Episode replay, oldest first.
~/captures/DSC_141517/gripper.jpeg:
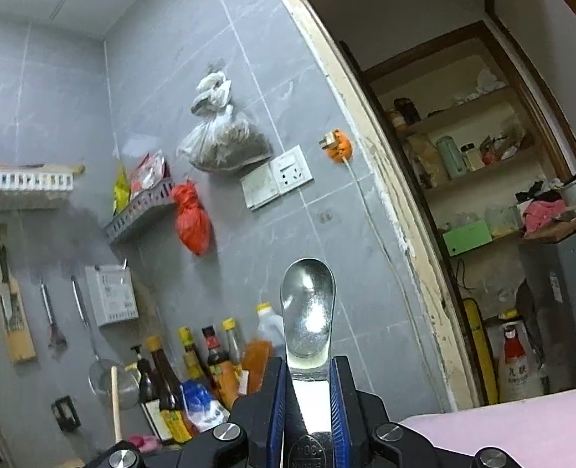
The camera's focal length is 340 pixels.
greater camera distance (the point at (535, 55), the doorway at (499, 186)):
The doorway at (499, 186).
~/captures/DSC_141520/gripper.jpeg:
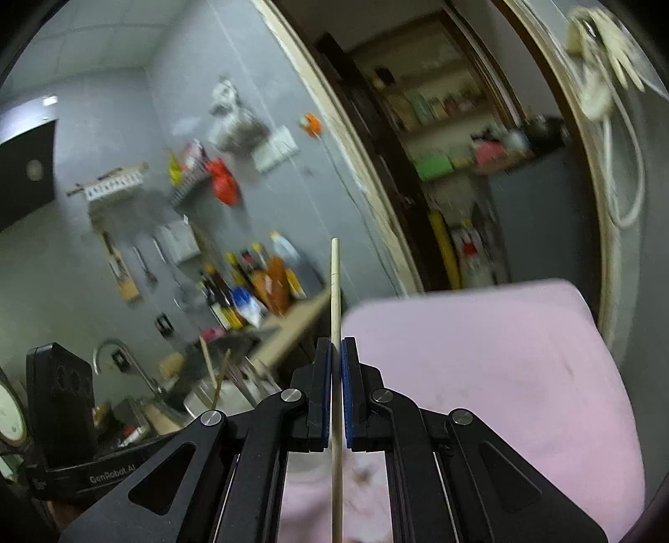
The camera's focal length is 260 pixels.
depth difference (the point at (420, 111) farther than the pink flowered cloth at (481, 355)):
1210 mm.
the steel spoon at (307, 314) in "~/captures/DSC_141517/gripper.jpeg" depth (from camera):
143 mm.
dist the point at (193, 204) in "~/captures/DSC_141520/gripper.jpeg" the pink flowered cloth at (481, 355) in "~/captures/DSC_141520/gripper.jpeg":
1197 mm.
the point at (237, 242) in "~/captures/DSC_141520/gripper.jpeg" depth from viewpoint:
1009 mm.
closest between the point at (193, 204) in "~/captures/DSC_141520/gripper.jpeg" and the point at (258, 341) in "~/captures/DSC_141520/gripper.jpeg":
The point at (258, 341) in "~/captures/DSC_141520/gripper.jpeg".
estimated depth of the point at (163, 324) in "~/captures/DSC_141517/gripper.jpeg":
956 mm.
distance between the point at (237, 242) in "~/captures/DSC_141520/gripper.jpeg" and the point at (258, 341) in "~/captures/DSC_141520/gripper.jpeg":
475 mm.
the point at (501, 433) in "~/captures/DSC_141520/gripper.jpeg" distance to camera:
185 mm.
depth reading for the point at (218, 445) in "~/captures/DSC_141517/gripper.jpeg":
69 mm.
